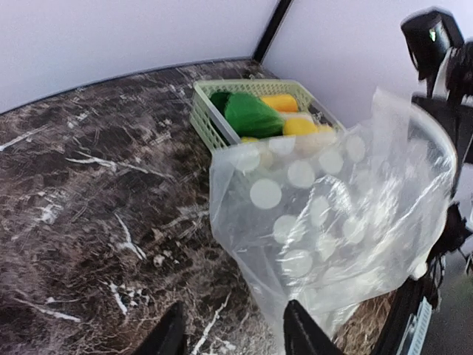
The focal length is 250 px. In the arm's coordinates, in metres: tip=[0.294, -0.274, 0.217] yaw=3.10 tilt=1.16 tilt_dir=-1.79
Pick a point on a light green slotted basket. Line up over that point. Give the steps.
Light green slotted basket: at (211, 125)
Going straight down, the gripper lands at: (169, 340)
Gap right in the image: about 0.020 m
Gap up in the image: about 0.308 m
Image right, in the arm's axes = (cos(yaw), sin(yaw)) = (cos(3.10), sin(3.10)) = (-0.999, 0.042)
Image up, in the arm's axes = (-sin(yaw), cos(yaw)) = (-0.042, -0.999)
Move = gap right * image right + gap up * image up = 0.020 * (-0.999, 0.042) + 0.308 * (-0.042, -0.999) = (-0.033, -0.307) m
Target = tip + move = (0.294, -0.274) + (-0.033, -0.307) = (0.261, -0.581) m
Length of the move = sqrt((-0.033)^2 + (-0.307)^2) = 0.309 m
Already lined up (within 0.02 m)? 0.309 >= 0.02, so no
